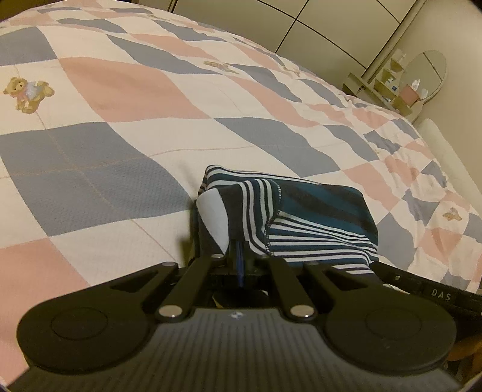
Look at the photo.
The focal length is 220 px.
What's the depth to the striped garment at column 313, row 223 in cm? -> approximately 17.9 centimetres
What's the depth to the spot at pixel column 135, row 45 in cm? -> approximately 31.2 centimetres
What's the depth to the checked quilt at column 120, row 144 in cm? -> approximately 19.0 centimetres
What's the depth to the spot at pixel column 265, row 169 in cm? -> approximately 26.1 centimetres
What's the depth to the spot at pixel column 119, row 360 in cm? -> approximately 4.0 centimetres
